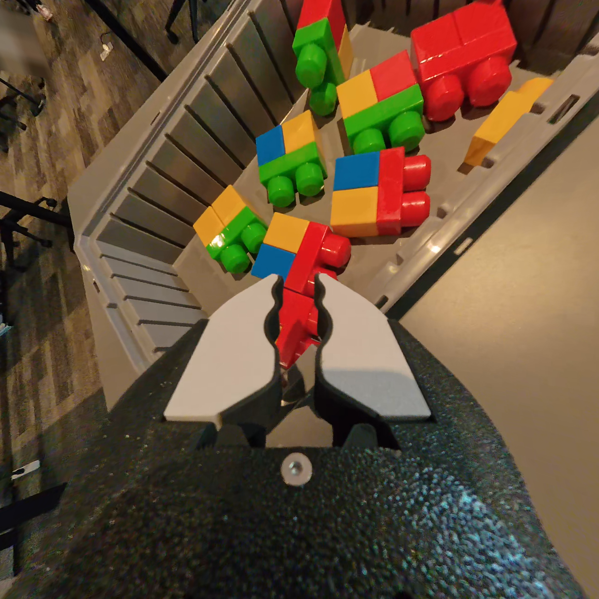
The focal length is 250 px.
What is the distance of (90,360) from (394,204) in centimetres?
202.1

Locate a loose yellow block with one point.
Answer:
(506, 119)

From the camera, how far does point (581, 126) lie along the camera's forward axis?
18.9 cm

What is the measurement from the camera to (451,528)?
0.042m

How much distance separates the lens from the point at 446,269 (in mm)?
208

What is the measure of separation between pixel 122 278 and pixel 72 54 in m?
4.018

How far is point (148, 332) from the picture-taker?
0.677 ft

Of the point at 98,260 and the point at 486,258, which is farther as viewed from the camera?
the point at 98,260

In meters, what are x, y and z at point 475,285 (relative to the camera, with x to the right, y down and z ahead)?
(0.139, -0.011, 0.199)

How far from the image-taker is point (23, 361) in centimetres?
190.2

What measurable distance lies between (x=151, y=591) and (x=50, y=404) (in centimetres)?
240.7

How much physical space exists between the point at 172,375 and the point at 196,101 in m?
0.271

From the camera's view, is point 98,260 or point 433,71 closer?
point 433,71

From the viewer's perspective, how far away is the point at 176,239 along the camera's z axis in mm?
315

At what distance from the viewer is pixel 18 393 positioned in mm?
1849

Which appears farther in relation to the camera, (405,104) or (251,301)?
(405,104)

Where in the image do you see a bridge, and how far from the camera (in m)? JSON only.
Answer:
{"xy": [291, 246], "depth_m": 0.228}

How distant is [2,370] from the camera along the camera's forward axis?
6.577 feet

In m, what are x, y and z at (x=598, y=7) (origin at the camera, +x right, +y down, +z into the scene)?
(0.201, -0.196, 0.169)

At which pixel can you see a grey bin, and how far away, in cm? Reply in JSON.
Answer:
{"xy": [154, 181], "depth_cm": 25.7}
